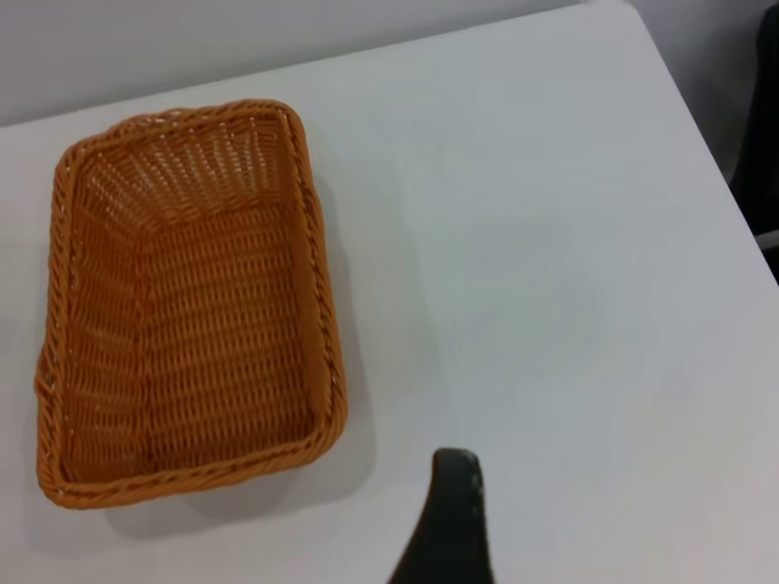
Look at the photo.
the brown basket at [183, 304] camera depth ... 0.59 m
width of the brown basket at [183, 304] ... 0.20 m
